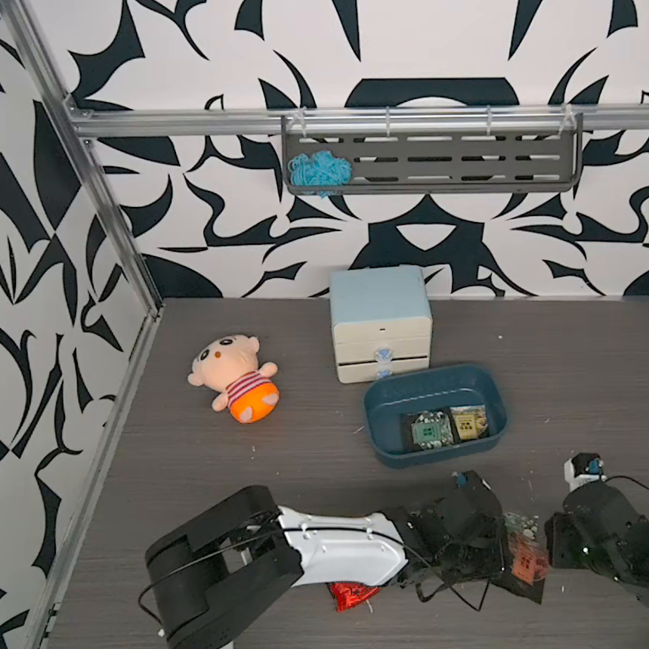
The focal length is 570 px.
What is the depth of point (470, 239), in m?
1.15
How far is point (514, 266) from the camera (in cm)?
120.5
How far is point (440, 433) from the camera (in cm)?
100.6
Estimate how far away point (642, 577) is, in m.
0.59
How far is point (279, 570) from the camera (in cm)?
45.8
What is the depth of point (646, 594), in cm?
58.2
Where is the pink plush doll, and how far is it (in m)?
(231, 366), 1.020 m
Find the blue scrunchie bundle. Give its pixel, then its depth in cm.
(324, 167), 92.5 cm
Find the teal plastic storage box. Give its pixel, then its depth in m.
(446, 409), 1.042 m
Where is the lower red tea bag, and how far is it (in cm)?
(345, 594), 82.6 cm
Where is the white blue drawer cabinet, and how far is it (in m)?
(382, 316), 0.986 m
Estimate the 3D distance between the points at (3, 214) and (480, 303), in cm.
86.9
